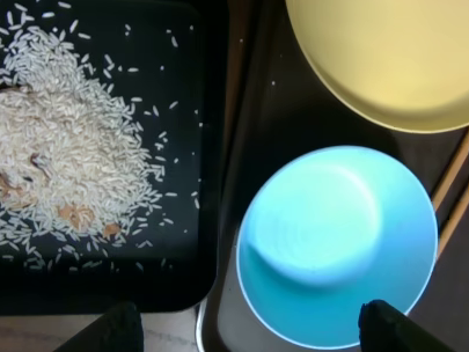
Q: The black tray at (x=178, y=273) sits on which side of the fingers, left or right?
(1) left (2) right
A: (1)
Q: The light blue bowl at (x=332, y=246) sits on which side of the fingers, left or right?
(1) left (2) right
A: (2)
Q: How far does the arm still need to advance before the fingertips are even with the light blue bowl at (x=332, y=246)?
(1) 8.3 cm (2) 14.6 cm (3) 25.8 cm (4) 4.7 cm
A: (2)
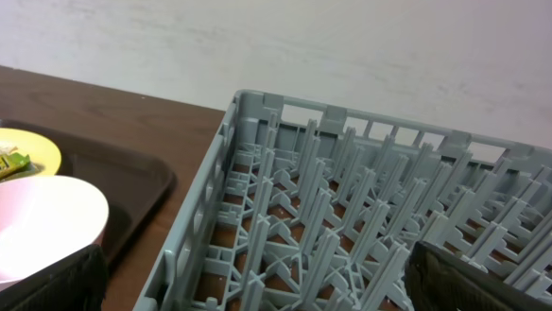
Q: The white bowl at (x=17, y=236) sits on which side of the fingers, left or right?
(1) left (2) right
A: (1)
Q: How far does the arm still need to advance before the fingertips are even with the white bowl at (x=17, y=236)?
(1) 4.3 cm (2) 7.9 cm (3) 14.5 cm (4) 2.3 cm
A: (3)
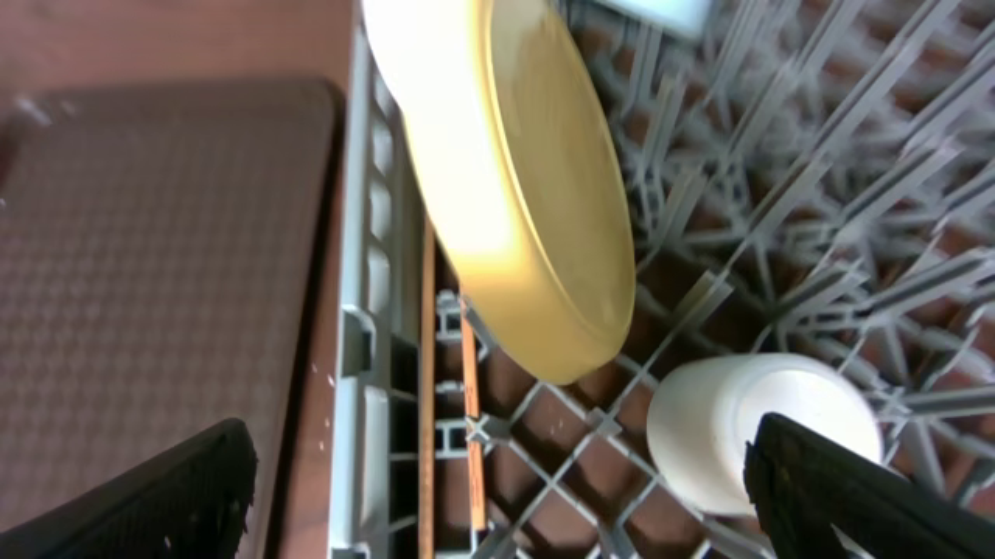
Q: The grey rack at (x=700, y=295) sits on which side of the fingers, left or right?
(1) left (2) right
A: (2)
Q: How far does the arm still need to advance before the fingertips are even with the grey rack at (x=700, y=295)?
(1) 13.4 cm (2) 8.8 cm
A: (1)
